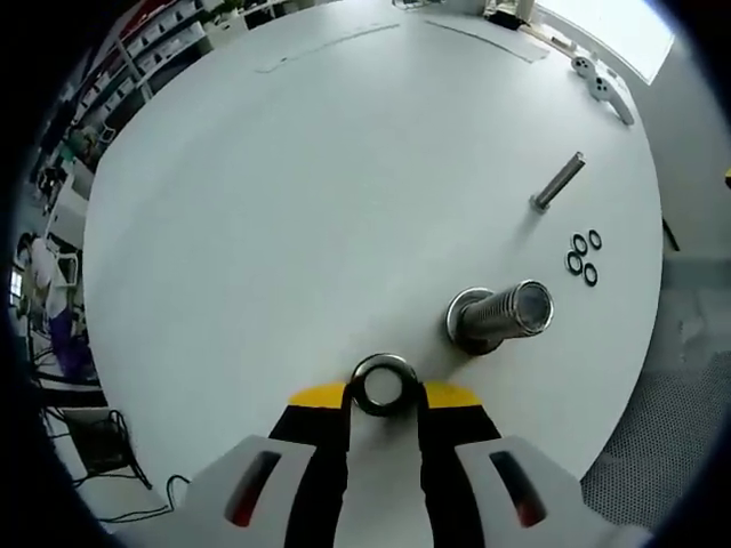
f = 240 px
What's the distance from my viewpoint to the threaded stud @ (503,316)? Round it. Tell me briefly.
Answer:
The camera is separated from the threaded stud @ (503,316) by 8cm.
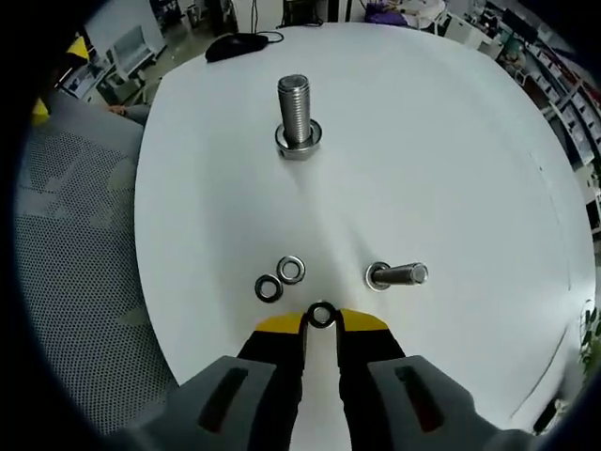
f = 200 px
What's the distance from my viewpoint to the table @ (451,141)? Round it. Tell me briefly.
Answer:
The camera is separated from the table @ (451,141) by 16cm.
